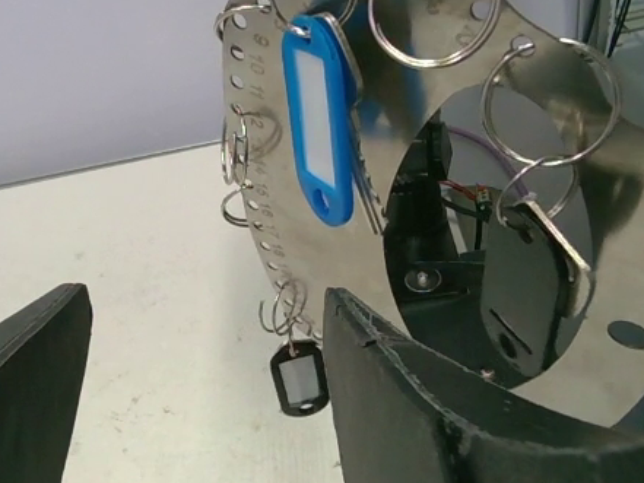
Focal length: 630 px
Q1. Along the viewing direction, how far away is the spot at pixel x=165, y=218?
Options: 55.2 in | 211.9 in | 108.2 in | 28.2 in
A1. 28.2 in

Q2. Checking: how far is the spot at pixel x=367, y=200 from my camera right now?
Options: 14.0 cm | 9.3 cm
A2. 14.0 cm

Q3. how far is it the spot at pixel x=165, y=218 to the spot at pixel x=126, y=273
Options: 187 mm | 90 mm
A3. 90 mm

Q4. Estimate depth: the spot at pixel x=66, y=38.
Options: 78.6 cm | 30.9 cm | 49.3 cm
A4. 78.6 cm

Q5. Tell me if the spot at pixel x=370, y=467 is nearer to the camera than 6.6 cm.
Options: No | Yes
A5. No

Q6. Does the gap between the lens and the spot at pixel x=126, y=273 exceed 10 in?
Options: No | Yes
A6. Yes

